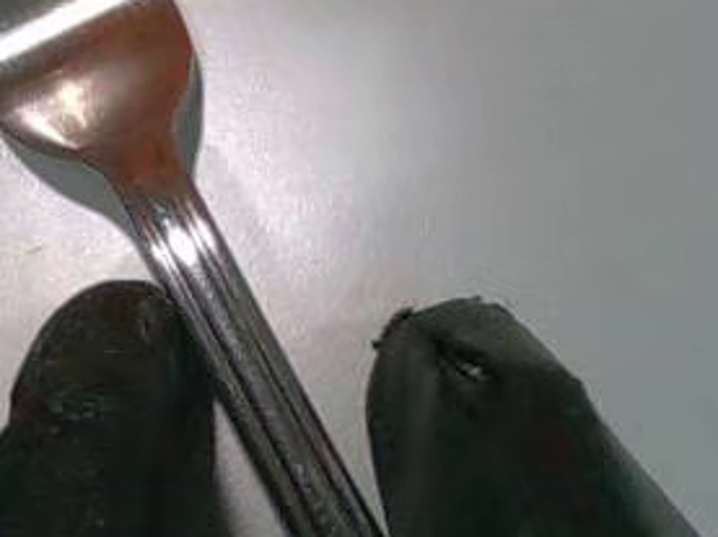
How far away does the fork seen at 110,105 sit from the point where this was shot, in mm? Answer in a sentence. From the lens, the fork seen at 110,105 is about 104 millimeters away.
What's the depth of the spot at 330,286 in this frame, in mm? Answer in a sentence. From the lens, the spot at 330,286 is about 104 millimeters away.
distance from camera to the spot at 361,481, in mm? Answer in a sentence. By my estimate, the spot at 361,481 is 96 millimeters from the camera.
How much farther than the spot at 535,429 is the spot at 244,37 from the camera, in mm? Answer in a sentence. The front-to-back separation from the spot at 535,429 back to the spot at 244,37 is 36 millimeters.
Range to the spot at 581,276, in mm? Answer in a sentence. Measured from the camera, the spot at 581,276 is 107 millimeters away.
